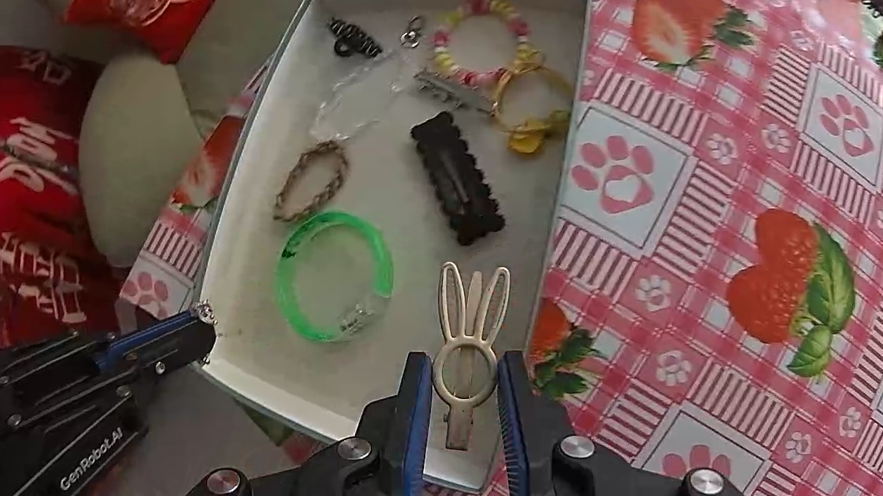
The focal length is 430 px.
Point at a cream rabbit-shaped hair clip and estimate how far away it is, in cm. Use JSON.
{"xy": [474, 328], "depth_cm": 12.3}
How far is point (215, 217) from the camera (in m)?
0.26
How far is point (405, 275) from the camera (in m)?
0.24
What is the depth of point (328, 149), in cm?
27.1
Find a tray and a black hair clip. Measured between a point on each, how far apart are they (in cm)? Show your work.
Tray: at (319, 388), depth ≈ 24.7 cm
Black hair clip: at (463, 195), depth ≈ 23.5 cm
Offset in the image plane ≈ 14.5 cm
Depth offset = 24.7 - 23.5 = 1.2 cm
Total distance = √(offset in the image plane² + depth offset²) = √(14.5² + 1.2²) = 14.5 cm
